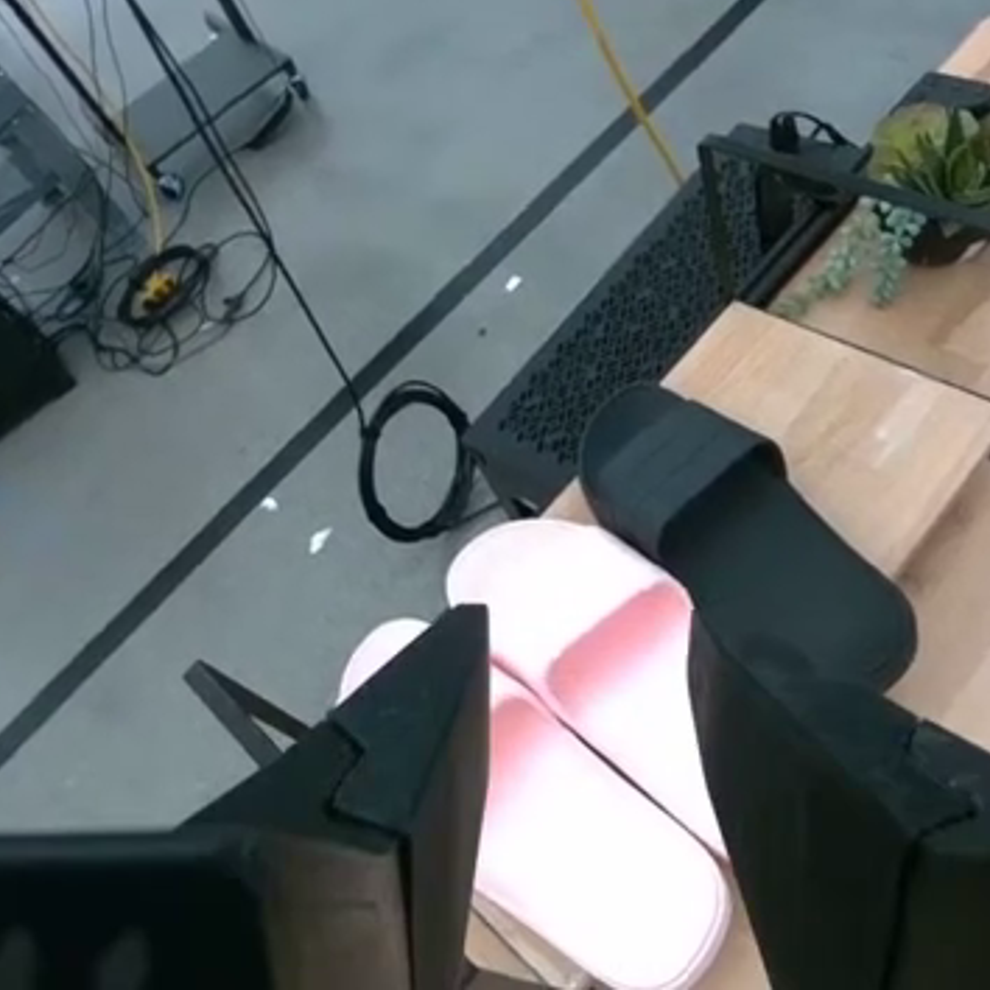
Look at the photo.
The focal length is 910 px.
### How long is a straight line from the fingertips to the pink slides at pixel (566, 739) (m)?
0.370 m

